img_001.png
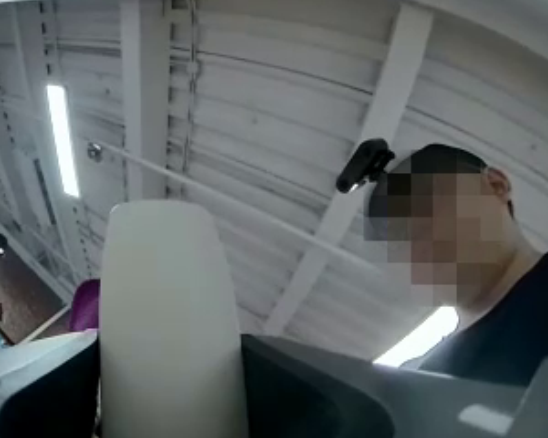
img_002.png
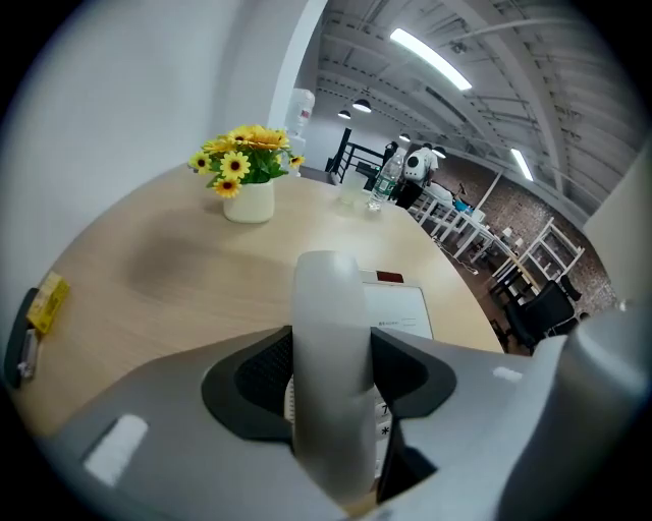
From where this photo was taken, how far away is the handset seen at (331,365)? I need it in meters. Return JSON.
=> {"result_m": 0.07}
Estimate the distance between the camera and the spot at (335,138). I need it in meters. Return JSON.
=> {"result_m": 4.20}
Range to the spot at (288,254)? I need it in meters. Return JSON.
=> {"result_m": 0.25}
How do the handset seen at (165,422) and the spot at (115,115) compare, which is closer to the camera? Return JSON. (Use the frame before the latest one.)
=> {"result": "handset seen at (165,422)"}
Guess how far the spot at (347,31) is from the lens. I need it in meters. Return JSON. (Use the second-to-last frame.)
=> {"result_m": 1.51}
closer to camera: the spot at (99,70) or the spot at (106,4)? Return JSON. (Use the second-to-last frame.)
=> {"result": "spot at (106,4)"}
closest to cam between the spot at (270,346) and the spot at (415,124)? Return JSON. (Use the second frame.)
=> {"result": "spot at (270,346)"}
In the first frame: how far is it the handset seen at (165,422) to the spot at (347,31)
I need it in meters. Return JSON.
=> {"result_m": 1.91}
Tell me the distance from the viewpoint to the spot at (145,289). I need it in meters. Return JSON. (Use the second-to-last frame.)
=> {"result_m": 0.09}
